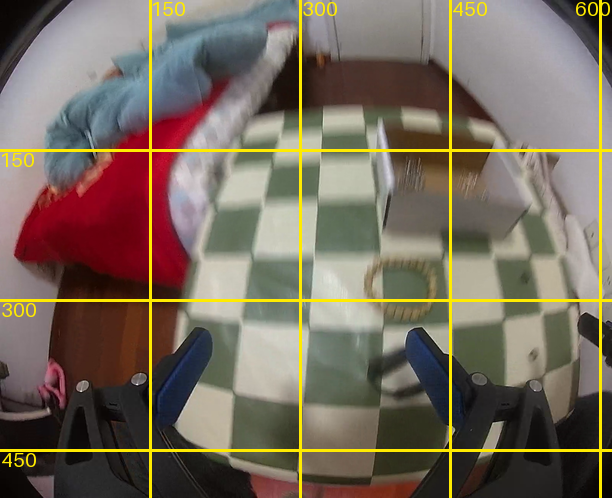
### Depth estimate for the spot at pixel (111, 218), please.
about 368 mm

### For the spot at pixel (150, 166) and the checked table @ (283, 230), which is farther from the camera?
the spot at pixel (150, 166)

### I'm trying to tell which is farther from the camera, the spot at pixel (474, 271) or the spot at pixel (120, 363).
the spot at pixel (120, 363)

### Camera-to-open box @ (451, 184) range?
about 280 mm

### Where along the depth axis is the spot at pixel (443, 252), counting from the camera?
about 244 mm

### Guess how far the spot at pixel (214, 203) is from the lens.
about 331 mm

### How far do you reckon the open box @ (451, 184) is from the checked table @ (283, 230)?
about 248 mm

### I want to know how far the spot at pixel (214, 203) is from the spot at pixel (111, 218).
about 281 mm

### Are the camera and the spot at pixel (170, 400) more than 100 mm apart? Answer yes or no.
no

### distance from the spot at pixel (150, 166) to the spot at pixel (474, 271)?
about 530 mm

